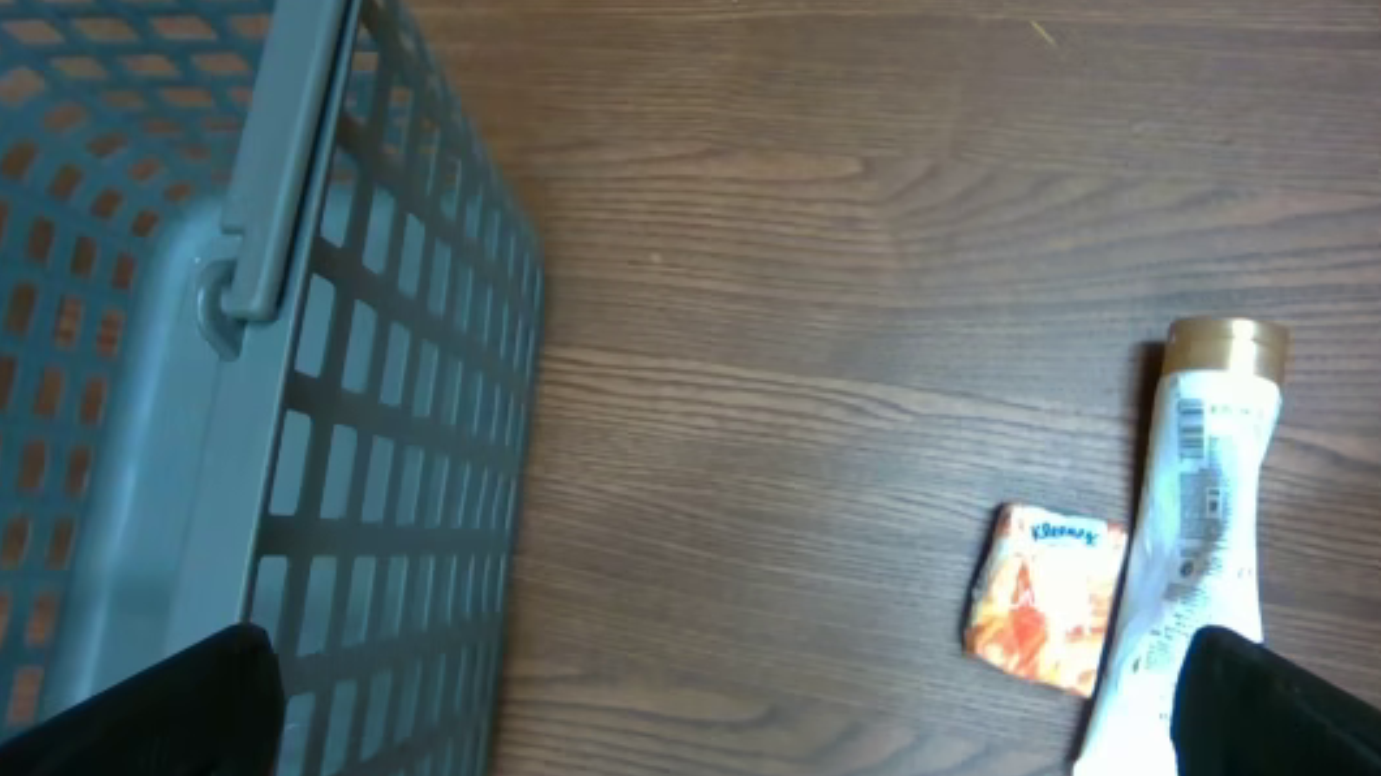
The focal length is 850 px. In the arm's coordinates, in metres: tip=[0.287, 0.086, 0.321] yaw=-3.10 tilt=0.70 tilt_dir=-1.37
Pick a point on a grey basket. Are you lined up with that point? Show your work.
Grey basket: pixel (100, 55)
Spot straight below the gripper: (804, 602)
Error right in the image ≈ -0.304 m
Error up in the image ≈ 0.234 m
Image right, in the arm's axes = (cos(yaw), sin(yaw)) = (cos(-3.10), sin(-3.10)) = (-0.999, -0.042)
Image up, in the arm's axes = (-sin(yaw), cos(yaw)) = (0.042, -0.999)
Move = error right × image right + error up × image up = -0.304 × (-0.999, -0.042) + 0.234 × (0.042, -0.999) = (0.314, -0.221) m
Goal = tip + move = (0.287, 0.086) + (0.314, -0.221) = (0.601, -0.135) m
Distance to move = √(0.314² + (-0.221)²) = 0.384 m
Lined up (within 0.02 m)? 0.384 ≥ 0.02, so no
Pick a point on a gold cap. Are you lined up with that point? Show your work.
Gold cap: pixel (1228, 345)
Spot straight below the gripper: (804, 602)
Error right in the image ≈ 0.184 m
Error up in the image ≈ 0.108 m
Image right, in the arm's axes = (cos(yaw), sin(yaw)) = (cos(-3.10), sin(-3.10)) = (-0.999, -0.042)
Image up, in the arm's axes = (-sin(yaw), cos(yaw)) = (0.042, -0.999)
Move = error right × image right + error up × image up = 0.184 × (-0.999, -0.042) + 0.108 × (0.042, -0.999) = (-0.179, -0.116) m
Goal = tip + move = (0.287, 0.086) + (-0.179, -0.116) = (0.108, -0.030) m
Distance to move = √((-0.179)² + (-0.116)²) = 0.213 m
Lined up (within 0.02 m)? 0.213 ≥ 0.02, so no
